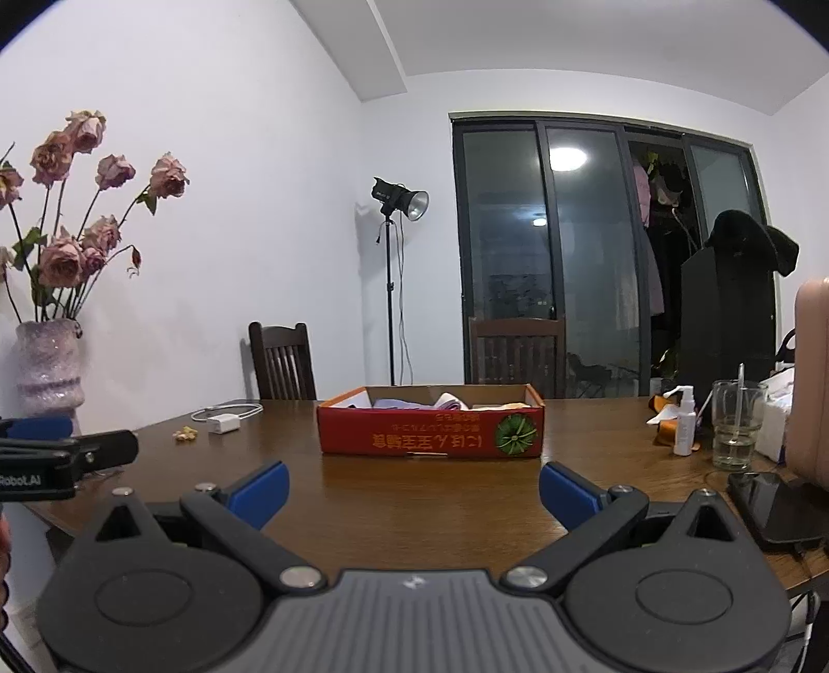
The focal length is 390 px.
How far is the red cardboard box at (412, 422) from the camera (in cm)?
55.9
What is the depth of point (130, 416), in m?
0.676
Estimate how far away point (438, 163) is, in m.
2.123
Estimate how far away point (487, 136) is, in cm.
213.8
